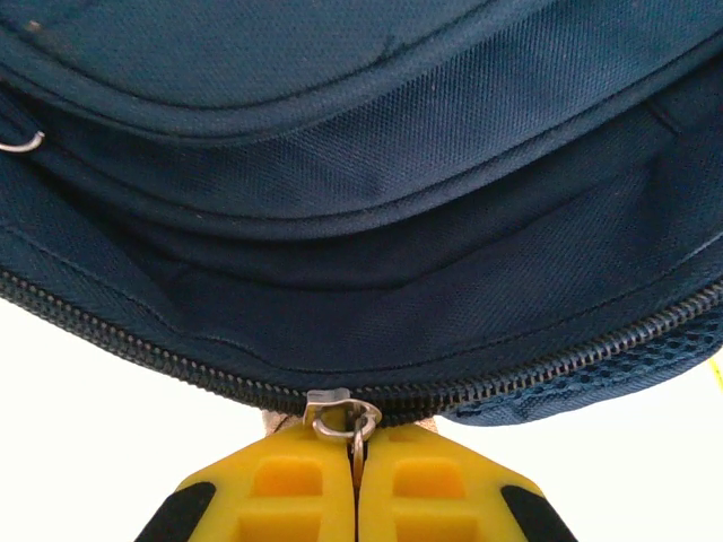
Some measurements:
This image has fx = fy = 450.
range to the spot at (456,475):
0.07 metres.
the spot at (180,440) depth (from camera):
0.16 metres.
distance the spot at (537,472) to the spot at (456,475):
0.15 metres.
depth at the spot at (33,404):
0.14 metres.
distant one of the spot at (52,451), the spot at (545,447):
The spot at (545,447).
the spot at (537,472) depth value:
0.20 metres.
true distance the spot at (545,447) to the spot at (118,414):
0.17 metres.
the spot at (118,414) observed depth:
0.15 metres.
